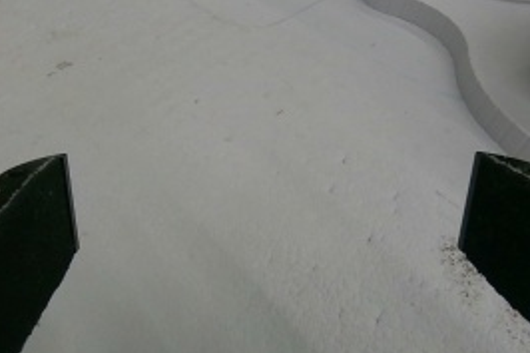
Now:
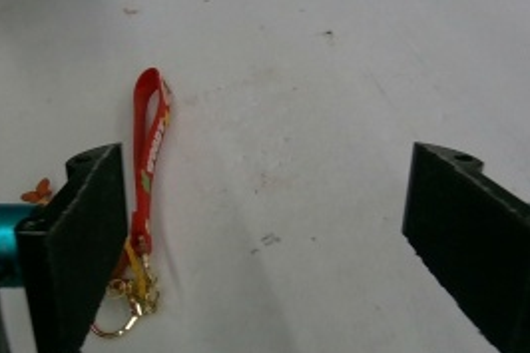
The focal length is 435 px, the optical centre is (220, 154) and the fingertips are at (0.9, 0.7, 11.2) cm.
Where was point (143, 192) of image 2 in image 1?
out of view
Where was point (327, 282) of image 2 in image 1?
[114, 77]
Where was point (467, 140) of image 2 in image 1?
out of view
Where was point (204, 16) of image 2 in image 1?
out of view
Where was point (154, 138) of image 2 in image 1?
out of view
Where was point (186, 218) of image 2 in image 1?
out of view
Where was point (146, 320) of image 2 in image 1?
out of view
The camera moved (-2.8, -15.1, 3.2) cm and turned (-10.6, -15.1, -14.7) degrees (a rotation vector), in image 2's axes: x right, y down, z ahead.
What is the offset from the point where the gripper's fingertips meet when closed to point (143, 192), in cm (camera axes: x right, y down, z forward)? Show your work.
Match in image 1: out of view, so can't triangulate
Depth by eye ~ 21.0 cm
Right of the camera = (x - centre x) * depth / focal length = (143 - 220) * 21.0 / 435 = -3.7 cm
Down from the camera = (y - centre y) * depth / focal length = (192 - 154) * 21.0 / 435 = 1.8 cm
From the fingertips = (right, down, depth) - fingertips = (-3.7, 1.8, 21.0) - (0.9, 0.7, 11.2) = (-4.6, 1.1, 9.8) cm
Between the fingers? no
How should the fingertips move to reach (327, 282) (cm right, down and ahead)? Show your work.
Match in image 1: (114, 77)
Lens distortion: small
Without the rotation = (114, 77) rotated by (10.6, 15.1, 14.7) degrees = (261, -17)
Disparity in y = -17 - 282 = -299 px
Pixels from centre = -17 - 154 = -171 px
Depth = (focal length * move down - pixels from centre * move ahead) / disparity = (435 * (-15.1) - (-171) * 3.2) / (-299) = (-6568.5 - (-547.2)) / (-299) = -6021.3 / (-299) = 20.1 cm
Right of the camera = (x - centre x) * depth / focal length = (327 - 220) * 20.1 / 435 = 4.9 cm
Down from the camera = (y - centre y) * depth / focal length = (282 - 154) * 20.1 / 435 = 5.9 cm
From the fingertips = (right, down, depth) - fingertips = (4.9, 5.9, 20.1) - (0.9, 0.7, 11.2) = (4.0, 5.2, 8.9) cm
Between the fingers? no
